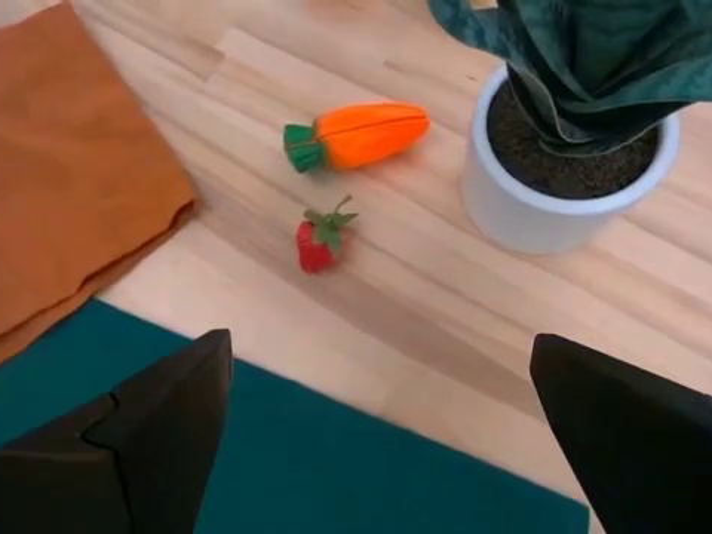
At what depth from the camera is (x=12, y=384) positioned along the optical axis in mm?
315

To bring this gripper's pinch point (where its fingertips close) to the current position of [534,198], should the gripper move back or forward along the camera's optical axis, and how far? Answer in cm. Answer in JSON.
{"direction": "forward", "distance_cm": 12.4}

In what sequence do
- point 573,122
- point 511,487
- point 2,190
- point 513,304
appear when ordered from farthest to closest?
point 2,190 > point 513,304 > point 511,487 > point 573,122

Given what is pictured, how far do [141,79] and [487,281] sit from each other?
302mm

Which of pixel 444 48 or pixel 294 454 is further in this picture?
pixel 444 48

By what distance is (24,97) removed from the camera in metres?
0.362

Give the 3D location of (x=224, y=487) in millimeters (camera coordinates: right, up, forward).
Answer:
(-79, -132, 284)

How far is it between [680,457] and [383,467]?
22.6 centimetres

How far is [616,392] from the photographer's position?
0.275 feet

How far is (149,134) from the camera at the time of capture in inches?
13.86

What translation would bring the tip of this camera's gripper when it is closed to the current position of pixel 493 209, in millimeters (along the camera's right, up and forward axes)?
(70, 51, 158)

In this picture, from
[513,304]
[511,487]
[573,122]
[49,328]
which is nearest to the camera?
[573,122]

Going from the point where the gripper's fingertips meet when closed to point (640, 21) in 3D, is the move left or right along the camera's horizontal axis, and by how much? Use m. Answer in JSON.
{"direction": "right", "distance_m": 0.088}

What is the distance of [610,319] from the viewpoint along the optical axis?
0.945ft

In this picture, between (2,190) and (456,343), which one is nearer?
(456,343)

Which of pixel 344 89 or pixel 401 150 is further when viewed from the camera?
pixel 344 89

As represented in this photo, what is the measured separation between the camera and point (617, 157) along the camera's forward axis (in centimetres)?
23.8

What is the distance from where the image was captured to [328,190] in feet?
1.077

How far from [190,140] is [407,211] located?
16.9 centimetres

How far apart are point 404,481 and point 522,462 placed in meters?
0.067

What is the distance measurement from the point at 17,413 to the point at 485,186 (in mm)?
331

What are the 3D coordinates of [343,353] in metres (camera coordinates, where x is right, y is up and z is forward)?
(-0.008, -0.054, 0.300)

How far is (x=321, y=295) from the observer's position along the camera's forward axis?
31.1 cm

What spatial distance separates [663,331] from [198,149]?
0.324 meters

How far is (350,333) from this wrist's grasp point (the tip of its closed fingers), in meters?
0.195

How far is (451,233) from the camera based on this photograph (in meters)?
0.311

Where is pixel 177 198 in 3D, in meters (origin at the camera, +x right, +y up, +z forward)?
(-0.126, 0.048, 0.333)
